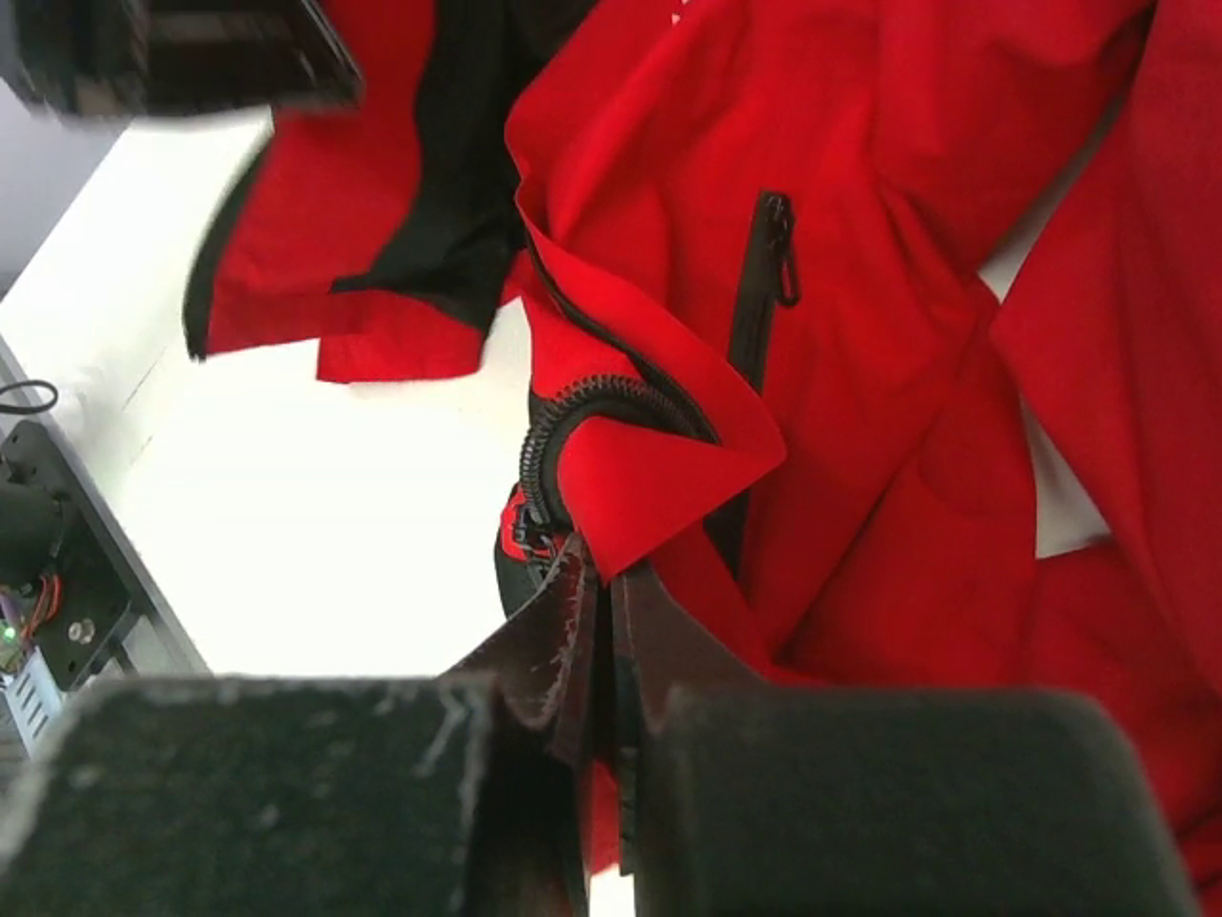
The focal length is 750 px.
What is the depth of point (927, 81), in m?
0.207
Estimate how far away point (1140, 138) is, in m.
0.142
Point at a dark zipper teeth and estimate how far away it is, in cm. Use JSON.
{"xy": [701, 428], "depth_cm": 16.3}
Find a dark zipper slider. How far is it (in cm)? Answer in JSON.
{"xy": [778, 209], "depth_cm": 26.7}
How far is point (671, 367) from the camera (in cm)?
19.9
